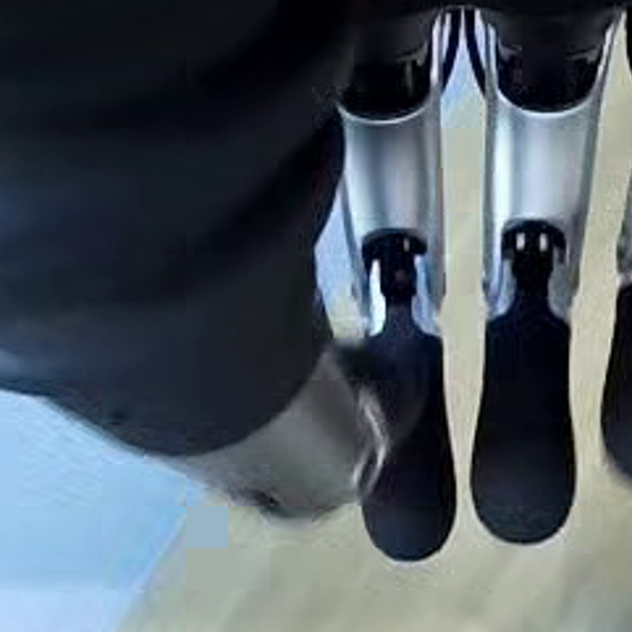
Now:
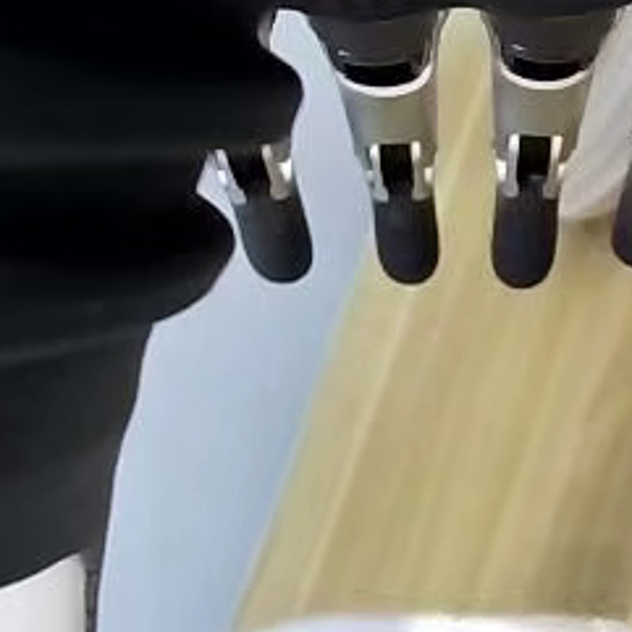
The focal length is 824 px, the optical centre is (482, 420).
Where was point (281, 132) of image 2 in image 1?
on the gripper
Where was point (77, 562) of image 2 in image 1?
on the gripper
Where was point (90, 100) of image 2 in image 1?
on the gripper
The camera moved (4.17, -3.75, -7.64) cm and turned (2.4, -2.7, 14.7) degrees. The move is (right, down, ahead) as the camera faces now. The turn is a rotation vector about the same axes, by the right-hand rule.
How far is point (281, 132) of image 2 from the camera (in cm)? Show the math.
Same point in image 1: it moves with the camera, so can't triangulate
Estimated depth ≈ 6.2 cm
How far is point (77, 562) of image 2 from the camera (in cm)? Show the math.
Same point in image 1: it moves with the camera, so can't triangulate
Estimated depth ≈ 7.1 cm
